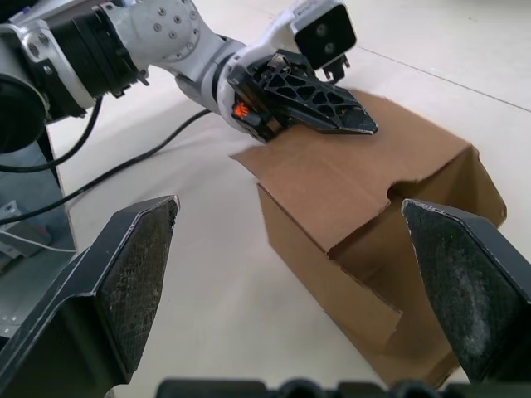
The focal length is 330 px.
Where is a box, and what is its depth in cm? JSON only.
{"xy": [333, 191], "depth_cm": 16.2}
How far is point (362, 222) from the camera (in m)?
0.146
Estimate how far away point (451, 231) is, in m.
0.077
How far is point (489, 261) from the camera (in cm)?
6.5
